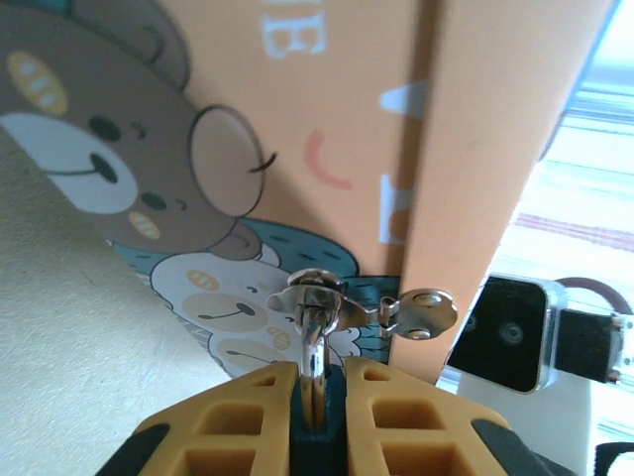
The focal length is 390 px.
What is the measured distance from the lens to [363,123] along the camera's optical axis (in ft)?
0.158

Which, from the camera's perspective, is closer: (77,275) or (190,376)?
(77,275)

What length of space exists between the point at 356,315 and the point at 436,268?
0.021m

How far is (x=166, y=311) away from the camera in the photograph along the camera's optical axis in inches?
5.97

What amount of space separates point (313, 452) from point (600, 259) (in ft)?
2.512

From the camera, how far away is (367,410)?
6.7cm

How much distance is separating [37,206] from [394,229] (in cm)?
8.7

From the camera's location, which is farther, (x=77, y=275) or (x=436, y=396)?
(x=77, y=275)

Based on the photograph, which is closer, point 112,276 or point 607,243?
point 112,276

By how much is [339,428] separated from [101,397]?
100mm

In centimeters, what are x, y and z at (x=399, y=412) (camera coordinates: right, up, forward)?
(1.6, -3.3, 7.2)

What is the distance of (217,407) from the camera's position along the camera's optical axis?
7.1 centimetres

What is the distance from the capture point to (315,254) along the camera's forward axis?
7.1 centimetres

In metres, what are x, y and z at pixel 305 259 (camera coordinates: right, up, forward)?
(-0.001, -0.004, 0.073)

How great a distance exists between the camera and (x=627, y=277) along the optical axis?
63.6 cm

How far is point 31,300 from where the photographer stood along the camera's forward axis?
98 millimetres

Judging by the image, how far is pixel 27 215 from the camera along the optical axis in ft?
0.302

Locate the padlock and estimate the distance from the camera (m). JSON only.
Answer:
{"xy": [314, 332], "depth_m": 0.072}
